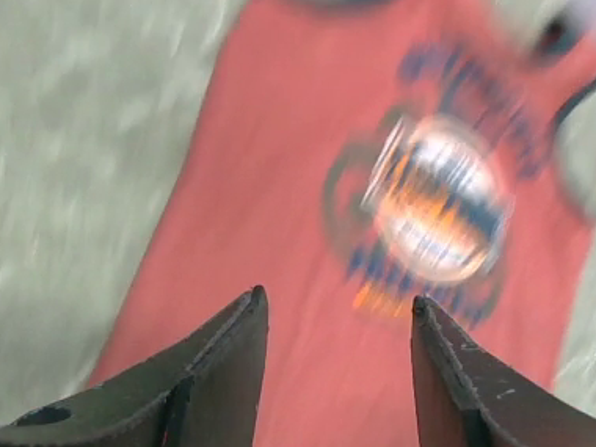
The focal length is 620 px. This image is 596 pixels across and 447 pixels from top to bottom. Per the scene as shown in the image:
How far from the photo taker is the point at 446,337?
11.1 cm

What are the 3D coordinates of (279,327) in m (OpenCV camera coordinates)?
(-0.013, 0.077, 0.457)

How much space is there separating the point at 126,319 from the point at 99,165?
0.096m

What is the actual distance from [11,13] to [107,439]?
348 mm

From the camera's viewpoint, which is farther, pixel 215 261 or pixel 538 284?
pixel 538 284

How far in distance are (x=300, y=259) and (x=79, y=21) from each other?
0.215 metres

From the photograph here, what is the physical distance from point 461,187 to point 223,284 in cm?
25.8

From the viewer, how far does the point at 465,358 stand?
9.8 cm

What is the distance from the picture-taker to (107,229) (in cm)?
38.6

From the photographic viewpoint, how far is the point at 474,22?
53.0 centimetres

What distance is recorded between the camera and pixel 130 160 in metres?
0.392

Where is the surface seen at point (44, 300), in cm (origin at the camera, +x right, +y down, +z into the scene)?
(-14.4, 4.4, 36.7)

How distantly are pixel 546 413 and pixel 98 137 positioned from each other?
348 mm

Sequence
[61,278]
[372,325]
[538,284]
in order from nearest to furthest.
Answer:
[61,278] → [372,325] → [538,284]

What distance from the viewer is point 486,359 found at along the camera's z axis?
9.7 centimetres

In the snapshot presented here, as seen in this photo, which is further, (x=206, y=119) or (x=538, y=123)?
(x=538, y=123)

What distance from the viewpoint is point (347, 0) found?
1.577ft

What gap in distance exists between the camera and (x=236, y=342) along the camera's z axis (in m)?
0.115

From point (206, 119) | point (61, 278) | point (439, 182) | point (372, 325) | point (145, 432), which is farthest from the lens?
point (439, 182)

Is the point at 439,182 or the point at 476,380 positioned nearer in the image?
the point at 476,380

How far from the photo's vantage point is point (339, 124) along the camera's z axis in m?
0.481

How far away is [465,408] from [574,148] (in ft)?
2.213

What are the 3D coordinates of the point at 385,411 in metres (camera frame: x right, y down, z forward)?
(0.075, 0.162, 0.521)
